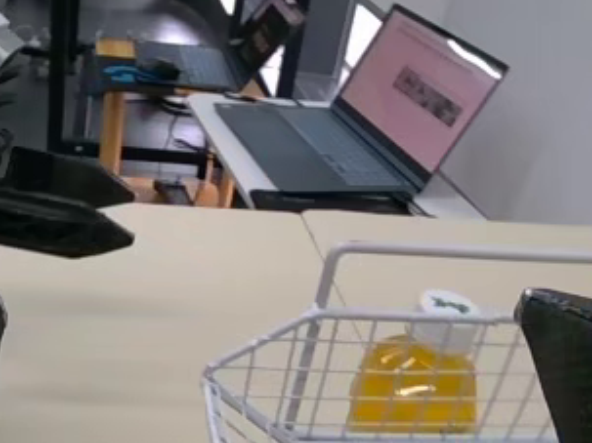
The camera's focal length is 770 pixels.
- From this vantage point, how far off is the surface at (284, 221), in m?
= 0.777
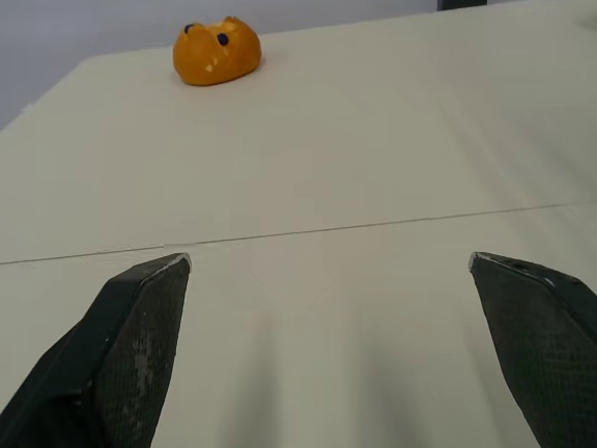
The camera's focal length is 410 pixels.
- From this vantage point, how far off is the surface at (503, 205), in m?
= 0.204
